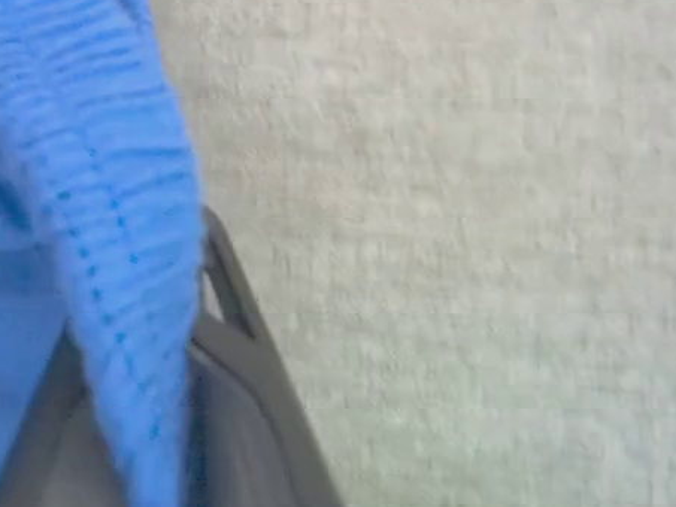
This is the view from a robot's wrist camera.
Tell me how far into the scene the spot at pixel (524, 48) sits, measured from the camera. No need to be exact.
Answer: 14 centimetres.
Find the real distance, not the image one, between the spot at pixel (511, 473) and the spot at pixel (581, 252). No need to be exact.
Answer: 4 centimetres.
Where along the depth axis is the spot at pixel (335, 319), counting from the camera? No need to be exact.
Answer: 13 centimetres.
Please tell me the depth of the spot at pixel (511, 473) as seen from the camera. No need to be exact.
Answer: 14 centimetres.
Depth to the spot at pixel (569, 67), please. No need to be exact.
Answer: 14 centimetres.
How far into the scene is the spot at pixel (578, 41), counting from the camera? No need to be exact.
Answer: 14 centimetres.
